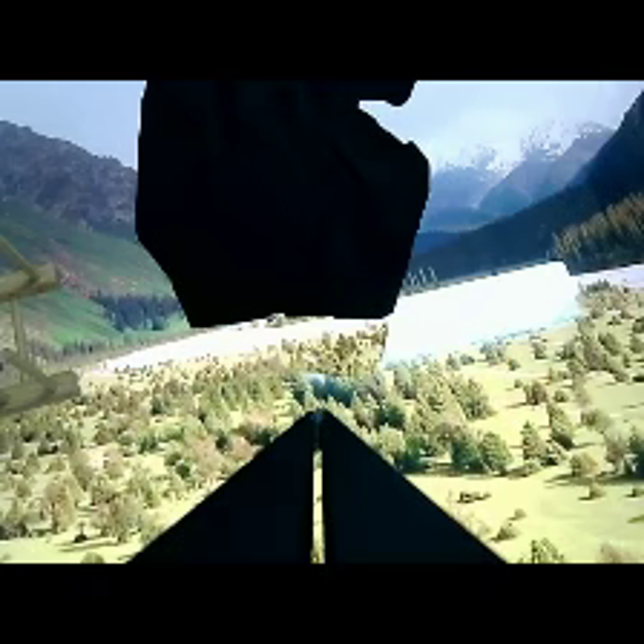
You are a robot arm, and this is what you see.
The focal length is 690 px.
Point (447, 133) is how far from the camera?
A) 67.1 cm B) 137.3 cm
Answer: A
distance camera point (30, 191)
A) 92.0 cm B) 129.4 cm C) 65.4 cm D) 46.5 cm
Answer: C
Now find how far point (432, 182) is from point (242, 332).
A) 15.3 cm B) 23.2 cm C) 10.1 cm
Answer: B
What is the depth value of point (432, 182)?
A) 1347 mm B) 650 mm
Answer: B
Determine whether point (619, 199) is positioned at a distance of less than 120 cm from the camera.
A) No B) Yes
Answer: B
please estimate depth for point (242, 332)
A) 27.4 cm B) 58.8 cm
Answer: B
